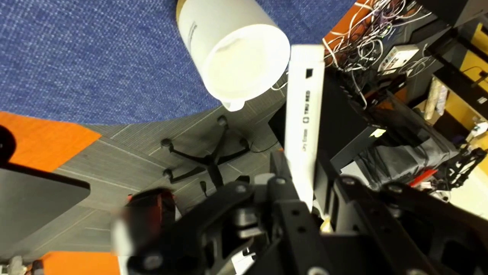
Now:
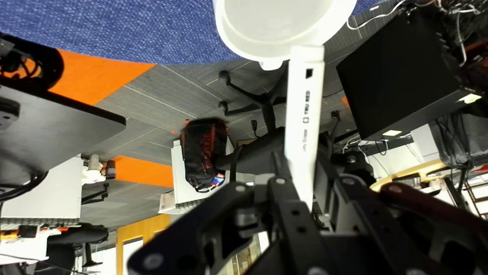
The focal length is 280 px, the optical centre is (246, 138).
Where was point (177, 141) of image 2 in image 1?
[120, 220]
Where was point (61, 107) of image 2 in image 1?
[26, 178]
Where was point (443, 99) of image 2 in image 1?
[360, 135]
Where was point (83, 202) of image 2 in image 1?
out of view
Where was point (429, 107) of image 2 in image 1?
[350, 145]
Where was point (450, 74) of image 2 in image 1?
[358, 116]
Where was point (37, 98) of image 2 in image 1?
[4, 171]
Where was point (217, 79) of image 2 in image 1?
[159, 148]
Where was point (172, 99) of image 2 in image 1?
[113, 175]
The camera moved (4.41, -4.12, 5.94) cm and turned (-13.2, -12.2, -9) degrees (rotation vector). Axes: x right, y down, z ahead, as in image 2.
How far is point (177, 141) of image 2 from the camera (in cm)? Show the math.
Match in image 1: (120, 220)
Lens distortion: small
With the camera's turn undone = (120, 220) rotated by (13.2, 12.2, 9) degrees = (184, 136)
Disparity in x = 184 - 177 = 7 px, too small to triangulate
Depth ≈ 252.5 cm
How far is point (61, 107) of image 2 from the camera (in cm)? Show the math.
Match in image 1: (26, 178)
Lens distortion: small
With the camera's turn undone = (26, 178) rotated by (13.2, 12.2, 9) degrees = (110, 86)
Disparity in x = 110 - 61 = 49 px
Pixels from centre = 110 - 246 = -136 px
Depth = (focal length * move right - pixels from centre * move ahead) / disparity = (280 * 4.41 - (-136) * 5.94) / 49 = (1234.8 - (-807.84)) / 49 = 2042.64 / 49 = 41.7 cm
